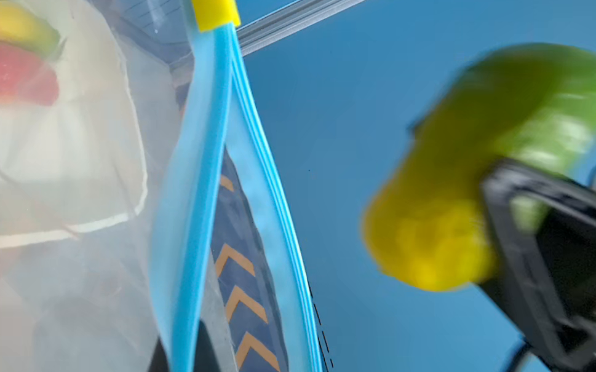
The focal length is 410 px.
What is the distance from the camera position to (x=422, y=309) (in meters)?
0.84

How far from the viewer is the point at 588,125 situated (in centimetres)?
19.0

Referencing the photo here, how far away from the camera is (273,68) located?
3.001 feet

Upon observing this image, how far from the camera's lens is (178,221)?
6.9 cm

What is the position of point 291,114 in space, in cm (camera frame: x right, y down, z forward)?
(-1.7, -14.5, 90.1)

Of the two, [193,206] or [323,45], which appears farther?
[323,45]

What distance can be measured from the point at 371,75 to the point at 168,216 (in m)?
0.84

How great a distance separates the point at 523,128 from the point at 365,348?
731 mm

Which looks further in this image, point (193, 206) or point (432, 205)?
point (432, 205)

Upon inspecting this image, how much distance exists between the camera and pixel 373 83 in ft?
2.85

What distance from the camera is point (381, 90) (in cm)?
86.5

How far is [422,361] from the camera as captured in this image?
0.84 meters

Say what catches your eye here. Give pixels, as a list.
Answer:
- red mango (4, 72)
- yellow-green mango (21, 26)

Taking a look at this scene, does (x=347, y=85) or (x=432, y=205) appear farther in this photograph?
(x=347, y=85)

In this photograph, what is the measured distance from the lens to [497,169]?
0.19m

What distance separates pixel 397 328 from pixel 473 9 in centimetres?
55.7

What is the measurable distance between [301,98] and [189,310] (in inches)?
33.55

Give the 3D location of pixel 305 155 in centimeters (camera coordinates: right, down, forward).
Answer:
(0.8, -6.2, 89.4)
